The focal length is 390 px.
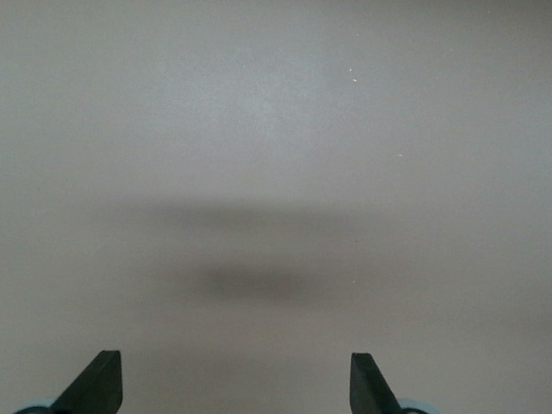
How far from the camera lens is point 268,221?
0.459 metres

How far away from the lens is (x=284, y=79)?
43.7 cm

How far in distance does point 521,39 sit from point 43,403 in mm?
748

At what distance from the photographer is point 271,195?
0.454 metres

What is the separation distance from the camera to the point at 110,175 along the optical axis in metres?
0.440

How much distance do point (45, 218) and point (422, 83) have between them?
0.458 metres

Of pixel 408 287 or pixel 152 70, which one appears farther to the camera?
pixel 408 287

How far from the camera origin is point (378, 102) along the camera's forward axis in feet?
1.461

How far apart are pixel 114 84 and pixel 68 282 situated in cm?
23.9

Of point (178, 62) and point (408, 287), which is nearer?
point (178, 62)

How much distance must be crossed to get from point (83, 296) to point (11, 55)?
0.284m

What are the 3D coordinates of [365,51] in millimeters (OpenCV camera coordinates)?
(99, -172, 438)

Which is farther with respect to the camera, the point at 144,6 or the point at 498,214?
the point at 498,214

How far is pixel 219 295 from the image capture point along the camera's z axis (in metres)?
0.466

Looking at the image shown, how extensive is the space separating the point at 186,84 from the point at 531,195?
421 mm

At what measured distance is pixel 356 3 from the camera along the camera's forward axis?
16.97 inches

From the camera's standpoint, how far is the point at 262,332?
47.6cm

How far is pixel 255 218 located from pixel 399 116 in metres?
0.202

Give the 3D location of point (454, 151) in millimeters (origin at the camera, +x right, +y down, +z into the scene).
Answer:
(205, -64, 456)

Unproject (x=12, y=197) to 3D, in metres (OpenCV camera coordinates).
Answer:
(-0.306, -0.011, 0.438)

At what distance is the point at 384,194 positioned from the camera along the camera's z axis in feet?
1.510
